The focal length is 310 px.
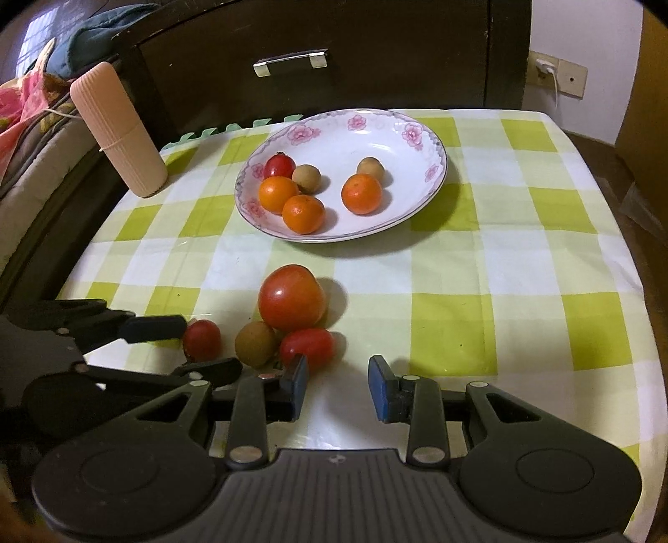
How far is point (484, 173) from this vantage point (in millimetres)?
255

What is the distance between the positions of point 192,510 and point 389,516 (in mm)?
33

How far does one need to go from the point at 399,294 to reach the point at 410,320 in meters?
0.021

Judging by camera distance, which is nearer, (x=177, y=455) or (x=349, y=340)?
(x=177, y=455)

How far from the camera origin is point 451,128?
11.58 inches

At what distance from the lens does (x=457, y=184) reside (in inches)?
10.02

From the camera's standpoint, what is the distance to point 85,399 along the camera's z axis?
0.092 metres

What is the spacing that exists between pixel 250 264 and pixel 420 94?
0.281 meters

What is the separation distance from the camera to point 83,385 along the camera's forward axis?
98mm

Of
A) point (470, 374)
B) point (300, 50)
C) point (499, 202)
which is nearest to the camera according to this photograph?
point (470, 374)

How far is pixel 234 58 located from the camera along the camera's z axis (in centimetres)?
30.2

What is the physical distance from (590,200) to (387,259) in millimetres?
212

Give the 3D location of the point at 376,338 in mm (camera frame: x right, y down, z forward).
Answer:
(26, 31, 199)

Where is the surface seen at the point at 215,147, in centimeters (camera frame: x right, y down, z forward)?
(-16.4, -19.4, 36.8)

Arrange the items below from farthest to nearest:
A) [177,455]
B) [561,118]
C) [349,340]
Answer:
1. [561,118]
2. [349,340]
3. [177,455]

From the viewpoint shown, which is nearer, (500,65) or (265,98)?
(500,65)

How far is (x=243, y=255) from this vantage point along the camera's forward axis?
258 mm

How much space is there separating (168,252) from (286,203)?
14.1 cm

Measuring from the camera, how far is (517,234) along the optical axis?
21.6cm

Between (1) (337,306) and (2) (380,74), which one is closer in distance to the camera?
(1) (337,306)

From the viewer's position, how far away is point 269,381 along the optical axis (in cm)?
10.0

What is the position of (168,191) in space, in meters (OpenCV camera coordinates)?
(-0.212, -0.125, 0.338)

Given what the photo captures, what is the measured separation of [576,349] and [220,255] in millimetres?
292
